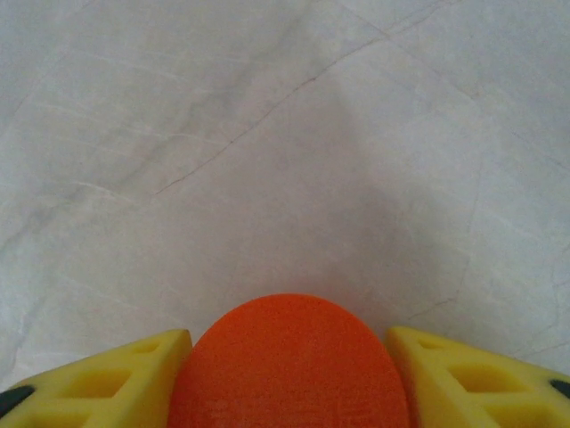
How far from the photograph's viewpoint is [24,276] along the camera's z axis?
0.422 feet

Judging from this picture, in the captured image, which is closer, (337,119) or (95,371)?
(95,371)

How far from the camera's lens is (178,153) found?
113 mm

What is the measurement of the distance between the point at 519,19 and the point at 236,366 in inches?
4.26

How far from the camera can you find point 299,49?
4.05 inches

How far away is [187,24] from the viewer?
0.372ft

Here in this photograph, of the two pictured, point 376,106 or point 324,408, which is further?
point 376,106

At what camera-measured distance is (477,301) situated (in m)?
0.088

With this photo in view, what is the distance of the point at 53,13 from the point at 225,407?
5.81 inches

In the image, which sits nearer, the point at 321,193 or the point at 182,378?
the point at 182,378

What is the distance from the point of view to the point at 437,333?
0.090 meters

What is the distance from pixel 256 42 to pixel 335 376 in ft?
0.311

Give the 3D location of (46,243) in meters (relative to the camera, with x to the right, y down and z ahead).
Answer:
(-0.085, 0.010, 0.126)

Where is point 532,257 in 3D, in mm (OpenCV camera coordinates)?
(62, 10, 85)

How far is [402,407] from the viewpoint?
0.232ft

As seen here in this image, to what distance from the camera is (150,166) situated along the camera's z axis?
0.378 ft

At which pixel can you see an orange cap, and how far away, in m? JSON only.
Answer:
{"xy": [289, 369], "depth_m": 0.073}

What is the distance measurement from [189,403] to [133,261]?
57 millimetres
